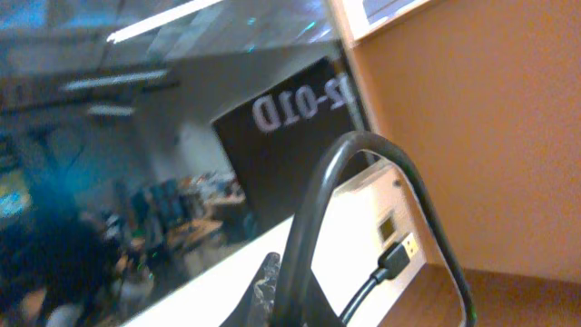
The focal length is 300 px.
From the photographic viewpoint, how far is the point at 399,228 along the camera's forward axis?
95.7 cm

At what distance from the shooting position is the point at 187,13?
68.2 cm

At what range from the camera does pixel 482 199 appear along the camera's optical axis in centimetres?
84.0

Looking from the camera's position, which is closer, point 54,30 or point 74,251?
point 74,251

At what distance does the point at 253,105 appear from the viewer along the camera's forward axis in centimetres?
75.4

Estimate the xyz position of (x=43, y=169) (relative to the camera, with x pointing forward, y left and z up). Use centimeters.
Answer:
(49.0, 41.7, -0.9)

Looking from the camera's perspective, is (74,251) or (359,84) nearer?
(74,251)

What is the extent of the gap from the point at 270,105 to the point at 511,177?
0.665 m

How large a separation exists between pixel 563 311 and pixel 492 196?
0.294m

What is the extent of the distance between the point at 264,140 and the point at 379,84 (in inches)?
17.66

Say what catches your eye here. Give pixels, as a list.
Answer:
- lifted cable (304, 226)

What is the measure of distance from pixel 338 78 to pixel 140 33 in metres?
0.600

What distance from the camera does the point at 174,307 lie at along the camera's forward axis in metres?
0.533

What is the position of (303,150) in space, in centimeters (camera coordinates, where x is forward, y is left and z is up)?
(83.5, -3.5, 3.9)

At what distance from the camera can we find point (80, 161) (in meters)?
0.520

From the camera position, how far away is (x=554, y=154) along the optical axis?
690 mm

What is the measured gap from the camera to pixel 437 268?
996 mm

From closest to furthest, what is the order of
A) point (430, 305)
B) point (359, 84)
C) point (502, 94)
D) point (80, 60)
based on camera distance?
point (80, 60)
point (502, 94)
point (430, 305)
point (359, 84)
